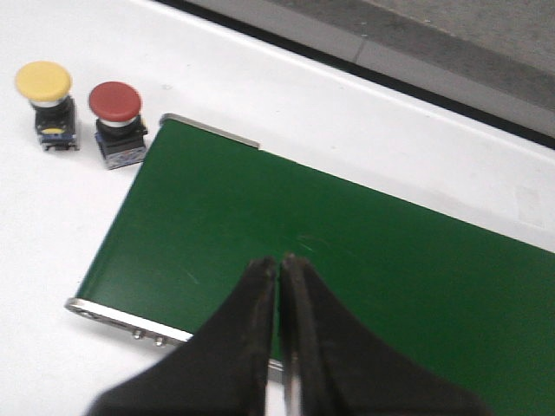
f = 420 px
point (159, 354) or point (182, 345) farther away	point (159, 354)
nearer of point (160, 279) and point (265, 152)	point (160, 279)
depth reading for point (127, 133) (centimeters)	34.9
farther target (point (139, 317), point (383, 256))	point (383, 256)
real distance point (160, 279) to point (182, 345) (centimeters)	21.0
